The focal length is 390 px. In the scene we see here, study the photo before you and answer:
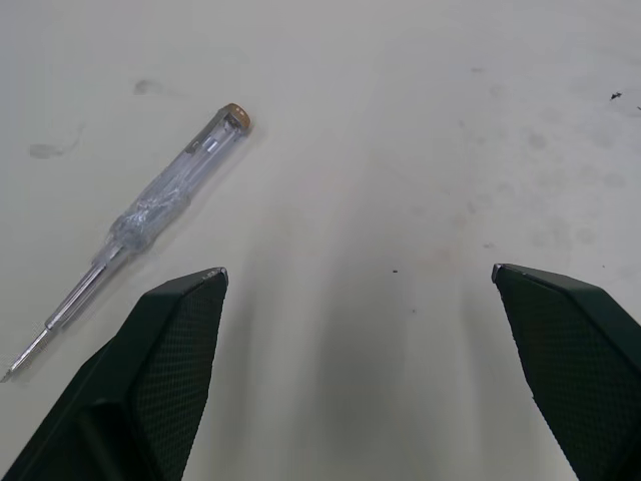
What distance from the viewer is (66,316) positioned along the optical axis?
147 mm

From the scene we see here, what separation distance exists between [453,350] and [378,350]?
25mm

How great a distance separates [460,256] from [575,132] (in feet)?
0.271

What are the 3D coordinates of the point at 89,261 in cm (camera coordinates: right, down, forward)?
(-9.4, 0.8, 15.7)

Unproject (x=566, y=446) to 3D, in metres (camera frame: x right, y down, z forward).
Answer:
(0.047, 0.039, 0.073)

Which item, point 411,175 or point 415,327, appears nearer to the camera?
point 415,327

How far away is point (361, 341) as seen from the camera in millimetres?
136

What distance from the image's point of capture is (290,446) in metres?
0.122

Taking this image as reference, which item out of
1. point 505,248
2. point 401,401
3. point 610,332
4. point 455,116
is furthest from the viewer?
point 455,116

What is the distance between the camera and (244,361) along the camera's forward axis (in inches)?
5.34

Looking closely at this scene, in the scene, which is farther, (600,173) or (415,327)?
(600,173)

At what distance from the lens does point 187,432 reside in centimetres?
7.4

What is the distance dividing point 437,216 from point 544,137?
0.064 meters

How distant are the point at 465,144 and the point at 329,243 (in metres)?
0.075

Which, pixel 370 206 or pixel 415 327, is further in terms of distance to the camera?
pixel 370 206

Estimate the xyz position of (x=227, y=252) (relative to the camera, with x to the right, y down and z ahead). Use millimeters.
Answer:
(-37, 4, 156)

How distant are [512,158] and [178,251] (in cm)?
14.4

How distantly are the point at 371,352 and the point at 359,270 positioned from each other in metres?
0.030

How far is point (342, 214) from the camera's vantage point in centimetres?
15.8

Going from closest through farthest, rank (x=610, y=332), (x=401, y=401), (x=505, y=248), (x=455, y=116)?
(x=610, y=332), (x=401, y=401), (x=505, y=248), (x=455, y=116)

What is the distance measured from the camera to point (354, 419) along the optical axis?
0.406ft

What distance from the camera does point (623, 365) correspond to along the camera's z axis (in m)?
0.060

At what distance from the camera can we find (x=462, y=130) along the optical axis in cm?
17.2
